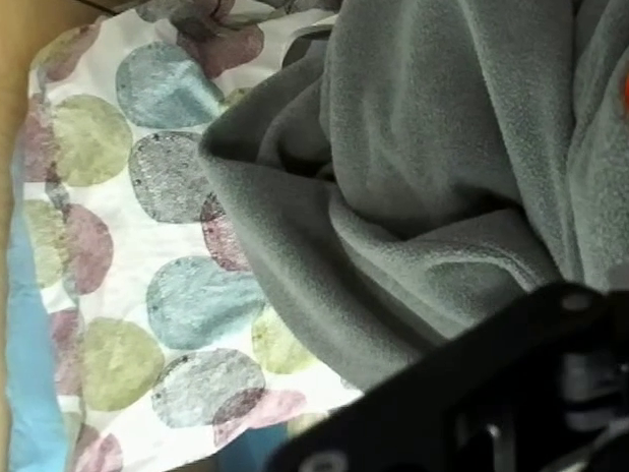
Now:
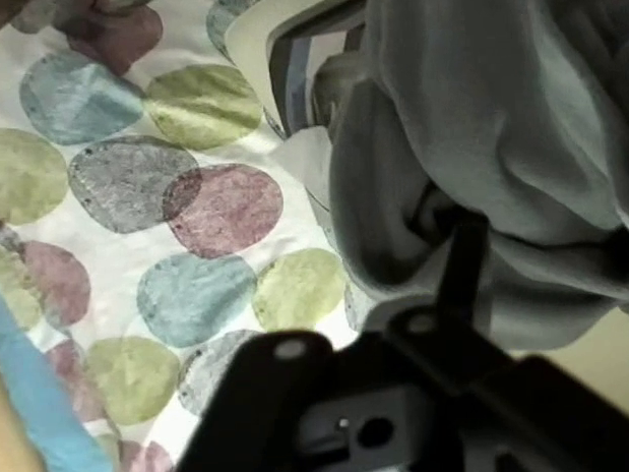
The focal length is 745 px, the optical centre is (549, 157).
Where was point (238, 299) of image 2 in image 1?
[240, 318]
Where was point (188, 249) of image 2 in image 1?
[211, 255]
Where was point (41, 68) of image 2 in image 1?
[144, 52]
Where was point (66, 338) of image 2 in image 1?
[73, 306]
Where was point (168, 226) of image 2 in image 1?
[201, 227]
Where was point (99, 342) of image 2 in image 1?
[99, 318]
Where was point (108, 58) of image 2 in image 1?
[206, 60]
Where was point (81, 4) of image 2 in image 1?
[202, 9]
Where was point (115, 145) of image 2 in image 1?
[181, 139]
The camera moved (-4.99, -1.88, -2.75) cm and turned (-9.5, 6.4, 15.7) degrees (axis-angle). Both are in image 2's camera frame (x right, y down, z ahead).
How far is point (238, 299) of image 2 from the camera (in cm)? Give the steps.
Match in image 1: (240, 318)
Lens distortion: small
With the camera's turn undone = (240, 318) rotated by (9.5, -6.4, -15.7) degrees = (191, 288)
Shift in x = 191 - 238 = -47 px
Pixels from centre = 191 - 549 = -358 px
Depth = (focal length * move right - pixels from centre * move ahead) / shift = (745 * (-4.99) - (-358) * (-2.75)) / (-47) = (-3717.55 - 984.5) / (-47) = -4702.05 / (-47) = 100.0 cm
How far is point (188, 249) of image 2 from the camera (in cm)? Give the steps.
Match in image 1: (211, 255)
Lens distortion: small
With the camera's turn undone = (211, 255) rotated by (9.5, -6.4, -15.7) degrees = (138, 237)
Shift in x = 138 - 188 = -50 px
Pixels from centre = 138 - 549 = -411 px
Depth = (focal length * move right - pixels from centre * move ahead) / shift = (745 * (-4.99) - (-411) * (-2.75)) / (-50) = (-3717.55 - 1130.25) / (-50) = -4847.8 / (-50) = 97.0 cm
